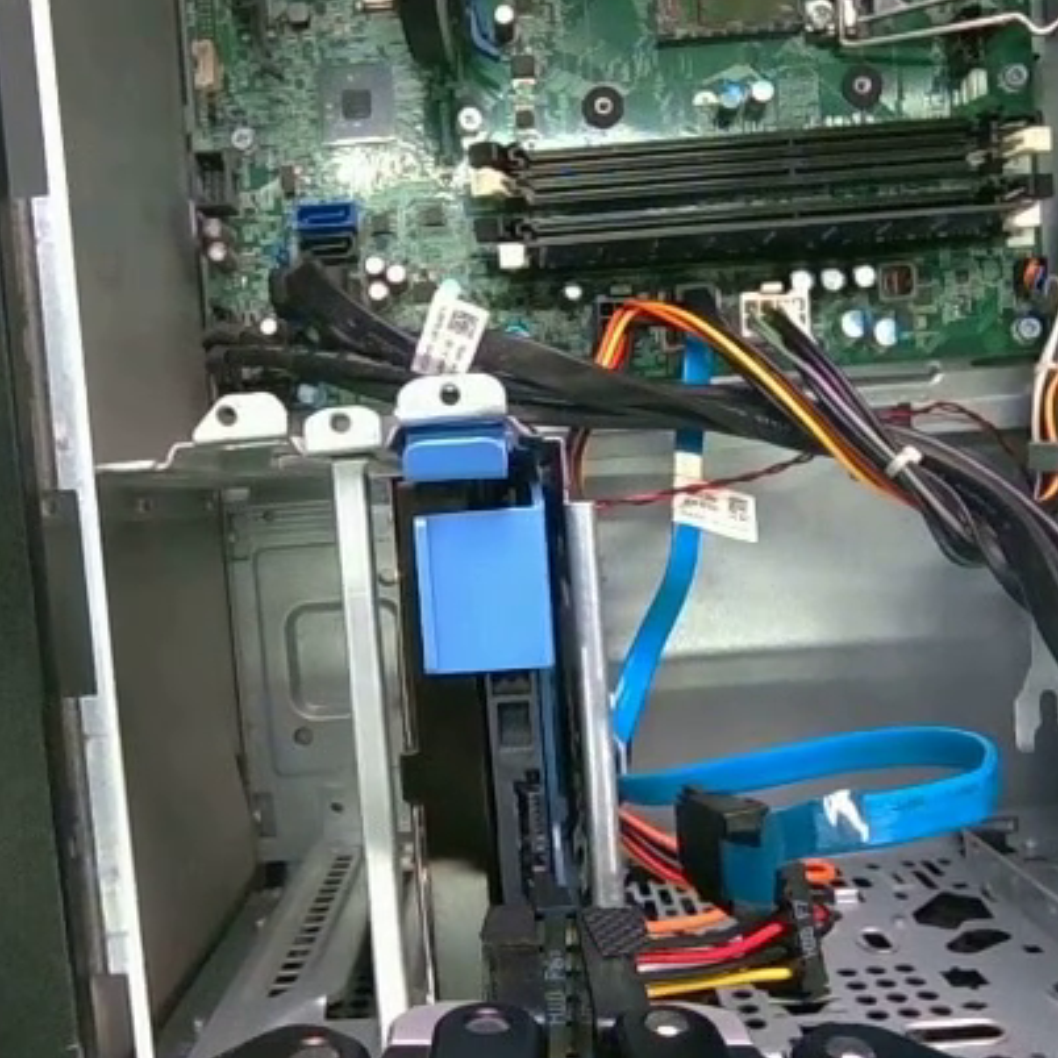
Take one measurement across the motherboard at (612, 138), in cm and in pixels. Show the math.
Physical size: about 24.0 cm
Endpoints: (190, 138), (1040, 138)
Size in pixels = 1040 - 190 = 850 px
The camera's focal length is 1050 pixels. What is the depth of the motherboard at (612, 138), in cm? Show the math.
Distance from the camera = focal length * physical size / size in pixels = 1050 * 24.0 / 850 = 29.6 cm
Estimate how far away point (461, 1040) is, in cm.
10.7
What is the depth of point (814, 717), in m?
0.329
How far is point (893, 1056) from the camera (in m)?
0.106
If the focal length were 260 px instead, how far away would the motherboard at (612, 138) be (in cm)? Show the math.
Distance from the camera = focal length * physical size / size in pixels = 260 * 24.0 / 850 = 7.3 cm
